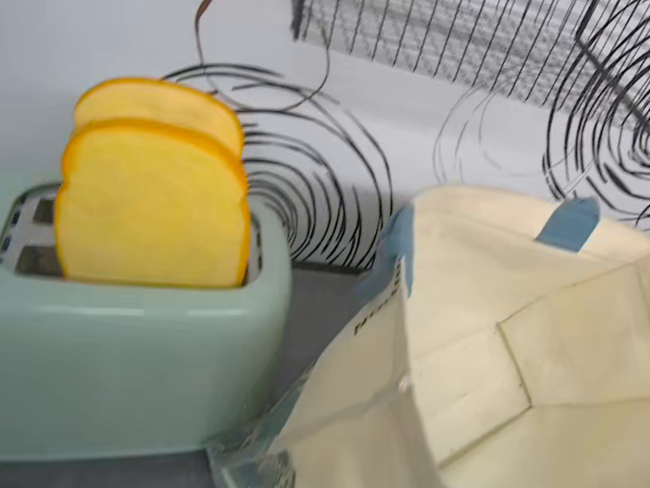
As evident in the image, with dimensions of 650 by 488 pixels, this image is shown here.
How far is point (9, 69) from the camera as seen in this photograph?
50.8 cm

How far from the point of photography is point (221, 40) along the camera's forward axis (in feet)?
1.629

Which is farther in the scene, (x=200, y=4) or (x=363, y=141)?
(x=363, y=141)

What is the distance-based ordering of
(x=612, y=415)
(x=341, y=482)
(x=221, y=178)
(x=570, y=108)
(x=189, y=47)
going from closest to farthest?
(x=341, y=482) → (x=221, y=178) → (x=612, y=415) → (x=189, y=47) → (x=570, y=108)

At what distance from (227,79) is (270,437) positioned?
32.0 centimetres

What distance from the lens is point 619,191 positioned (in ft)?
2.005

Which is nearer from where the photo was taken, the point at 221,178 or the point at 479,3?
the point at 221,178

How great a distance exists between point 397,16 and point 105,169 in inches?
11.61

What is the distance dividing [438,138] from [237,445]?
1.170ft

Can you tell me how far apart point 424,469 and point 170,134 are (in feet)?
0.718

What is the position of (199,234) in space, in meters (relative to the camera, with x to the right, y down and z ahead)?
(-0.075, -0.005, 0.340)

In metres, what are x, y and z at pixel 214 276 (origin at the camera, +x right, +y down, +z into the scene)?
(-0.070, 0.021, 0.356)

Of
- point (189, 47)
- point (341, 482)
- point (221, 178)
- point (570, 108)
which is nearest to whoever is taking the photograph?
point (341, 482)

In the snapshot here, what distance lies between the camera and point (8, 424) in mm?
369

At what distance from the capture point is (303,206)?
0.611 m

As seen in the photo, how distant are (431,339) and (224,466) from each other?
18.2 cm

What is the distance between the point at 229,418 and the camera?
0.404m

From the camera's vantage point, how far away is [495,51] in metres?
0.499

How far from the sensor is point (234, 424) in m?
0.414

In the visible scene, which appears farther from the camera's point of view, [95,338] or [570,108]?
[570,108]

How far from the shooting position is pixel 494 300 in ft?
1.345

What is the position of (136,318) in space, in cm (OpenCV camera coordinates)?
(-10.9, 4.3, 32.7)

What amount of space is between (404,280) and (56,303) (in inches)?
7.78
